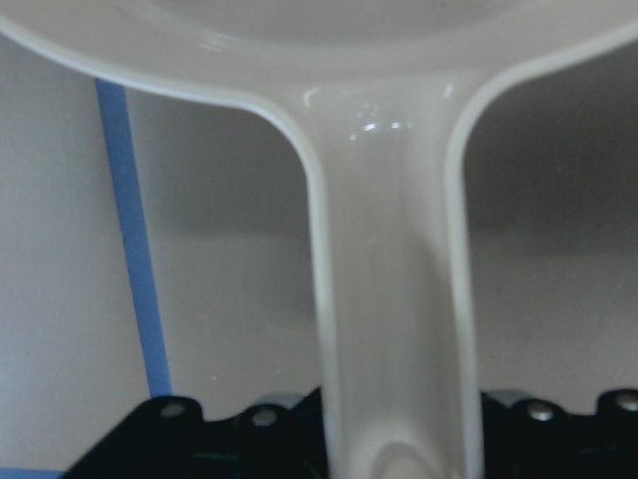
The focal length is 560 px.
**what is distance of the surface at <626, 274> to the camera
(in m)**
0.201 m

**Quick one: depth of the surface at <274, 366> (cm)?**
23.1 cm

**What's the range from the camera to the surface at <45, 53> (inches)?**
5.5 in

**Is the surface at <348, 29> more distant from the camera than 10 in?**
no

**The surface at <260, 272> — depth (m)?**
0.215 m

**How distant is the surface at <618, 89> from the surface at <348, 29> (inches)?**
3.6 in

